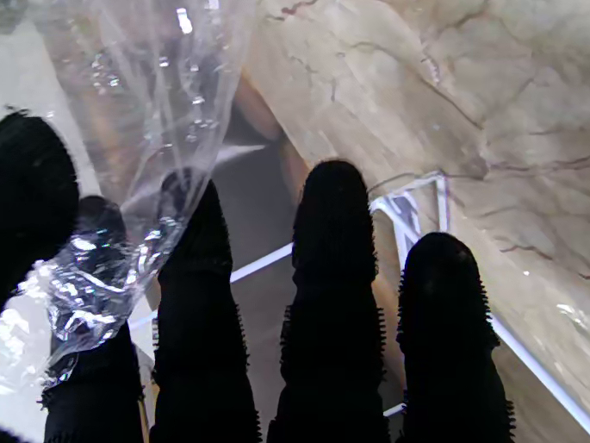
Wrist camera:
Order the spot at pixel (461, 94) and the spot at pixel (580, 393) by distance to the camera: which is closest?
spot at pixel (461, 94)

Taking the spot at pixel (375, 41) as the closer one, how much farther is the spot at pixel (345, 109) in centimetres? Just the number.
8.7

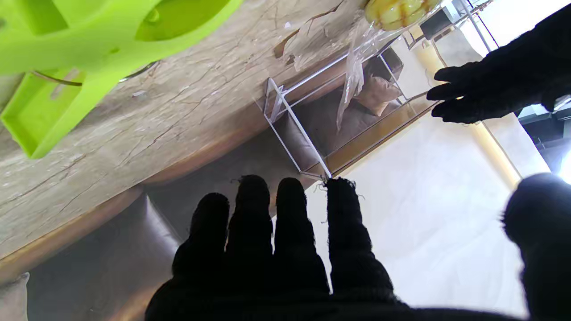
Order the spot at pixel (130, 98) and the spot at pixel (495, 78) by distance to the camera: which is closest?
spot at pixel (130, 98)

Taking the spot at pixel (116, 91) as the closer one, how much farther is the spot at pixel (415, 300) in centimetres? Just the number.
53.5

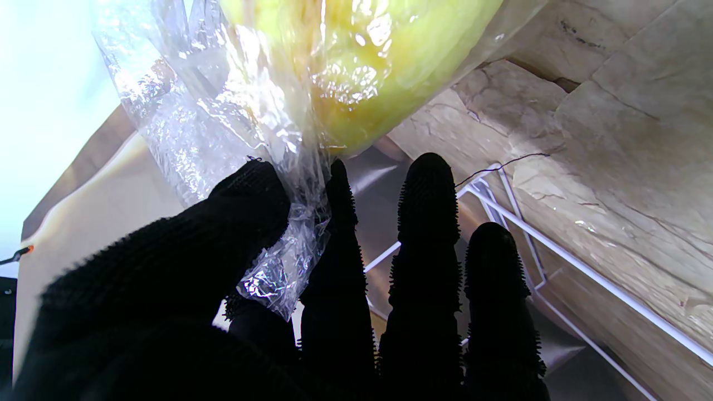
Order the spot at pixel (110, 150) and the spot at pixel (433, 113) by distance to the camera: which is closest?
spot at pixel (433, 113)

Taking the spot at pixel (400, 83) as the closer one, how much farther is the spot at pixel (604, 306) in centimetres? Just the number.
18.8

